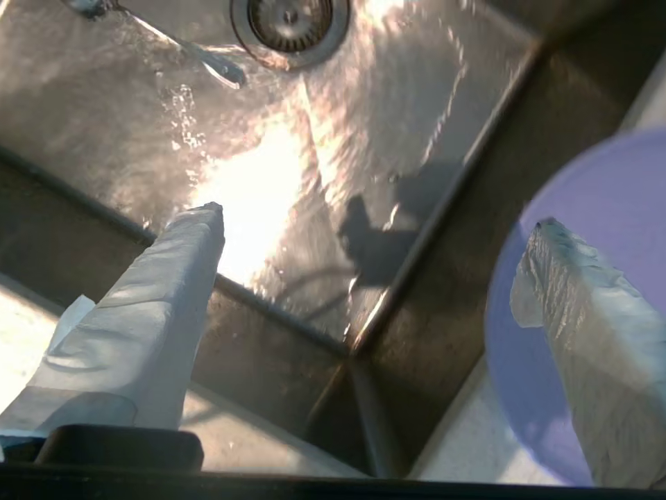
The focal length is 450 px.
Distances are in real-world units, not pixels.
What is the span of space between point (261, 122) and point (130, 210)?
0.164 metres

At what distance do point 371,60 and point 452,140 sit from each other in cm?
12.1

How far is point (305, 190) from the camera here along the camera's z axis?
0.476 m

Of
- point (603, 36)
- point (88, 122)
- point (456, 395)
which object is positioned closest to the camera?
point (456, 395)

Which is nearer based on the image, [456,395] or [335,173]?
[456,395]

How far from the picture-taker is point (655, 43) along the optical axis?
283 millimetres

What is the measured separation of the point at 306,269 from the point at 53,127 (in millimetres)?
296

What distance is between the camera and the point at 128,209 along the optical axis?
1.511 ft

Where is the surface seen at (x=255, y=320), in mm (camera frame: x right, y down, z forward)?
(-80, 73, 462)

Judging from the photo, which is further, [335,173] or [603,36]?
[335,173]

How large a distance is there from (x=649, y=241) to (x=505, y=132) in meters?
0.225

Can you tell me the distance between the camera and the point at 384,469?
27.5 centimetres

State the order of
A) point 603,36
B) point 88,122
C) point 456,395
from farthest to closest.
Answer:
point 88,122 > point 603,36 > point 456,395

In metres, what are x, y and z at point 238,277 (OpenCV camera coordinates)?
(-0.100, 0.029, 0.474)

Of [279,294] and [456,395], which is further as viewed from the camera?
[279,294]

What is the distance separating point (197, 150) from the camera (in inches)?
18.33

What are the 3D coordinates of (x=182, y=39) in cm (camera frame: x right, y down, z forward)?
(-15.5, -21.6, 45.8)

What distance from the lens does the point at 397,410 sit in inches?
13.13

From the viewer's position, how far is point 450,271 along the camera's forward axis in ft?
1.264

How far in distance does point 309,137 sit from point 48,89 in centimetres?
26.8

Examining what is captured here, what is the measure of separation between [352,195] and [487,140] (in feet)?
0.510

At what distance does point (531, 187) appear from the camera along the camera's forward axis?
0.322 meters

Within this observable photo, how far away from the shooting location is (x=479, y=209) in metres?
0.395
